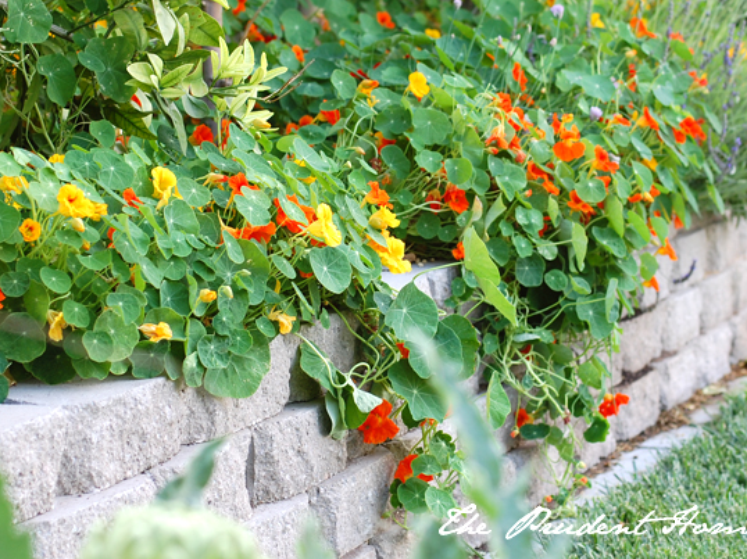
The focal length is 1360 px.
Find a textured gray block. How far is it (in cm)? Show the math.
Pixel: (110, 427)
Edges: (15, 402), (179, 427)
Size in the image = sqrt((179 - 15)^2 + (427 - 402)^2) = 166 px
Physical size: about 16.6 cm
Depth = focal length * physical size / size in the image = 1360 * 16.6 / 166 = 136.0 cm
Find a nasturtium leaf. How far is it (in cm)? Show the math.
Pixel: (240, 371)
Edges: (213, 394), (268, 347)
Size in the image = sqrt((268 - 213)^2 + (394 - 347)^2) = 72 px
Physical size: about 7.7 cm
Depth = focal length * physical size / size in the image = 1360 * 7.7 / 72 = 145.4 cm
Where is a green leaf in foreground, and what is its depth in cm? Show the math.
Pixel: (486, 273)
Edges: (465, 232), (514, 325)
Size in the image = sqrt((514 - 465)^2 + (325 - 232)^2) = 105 px
Physical size: about 12.8 cm
Depth = focal length * physical size / size in the image = 1360 * 12.8 / 105 = 165.8 cm
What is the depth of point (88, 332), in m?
1.36
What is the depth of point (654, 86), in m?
2.05
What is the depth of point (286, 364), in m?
1.54
